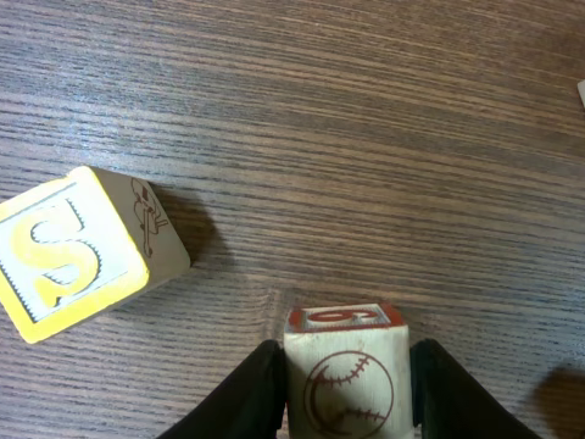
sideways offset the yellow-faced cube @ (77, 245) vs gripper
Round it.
2 inches left
